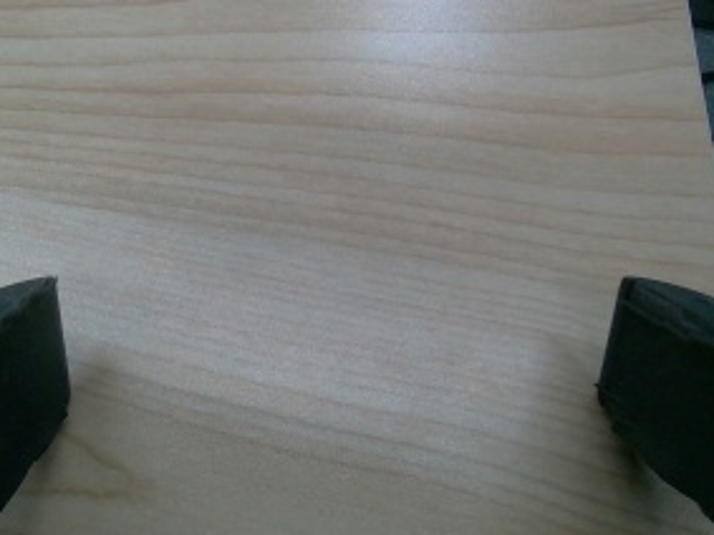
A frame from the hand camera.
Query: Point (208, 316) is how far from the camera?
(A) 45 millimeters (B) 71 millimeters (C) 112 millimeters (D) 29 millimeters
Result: C
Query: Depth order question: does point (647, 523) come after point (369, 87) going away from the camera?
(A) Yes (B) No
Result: B
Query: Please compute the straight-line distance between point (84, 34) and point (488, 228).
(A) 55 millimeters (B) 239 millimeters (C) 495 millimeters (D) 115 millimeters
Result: D
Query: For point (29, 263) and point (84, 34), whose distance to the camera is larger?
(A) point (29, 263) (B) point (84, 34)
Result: B
